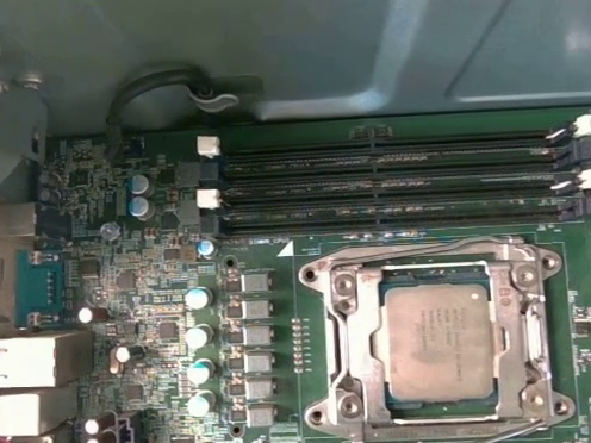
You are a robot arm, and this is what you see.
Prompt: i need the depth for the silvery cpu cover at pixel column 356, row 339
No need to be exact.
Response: 18 centimeters

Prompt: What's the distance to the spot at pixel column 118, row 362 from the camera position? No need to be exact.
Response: 18 centimeters

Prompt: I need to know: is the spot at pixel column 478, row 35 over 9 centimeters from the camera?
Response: yes

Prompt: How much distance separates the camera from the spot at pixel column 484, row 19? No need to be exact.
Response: 13 centimeters

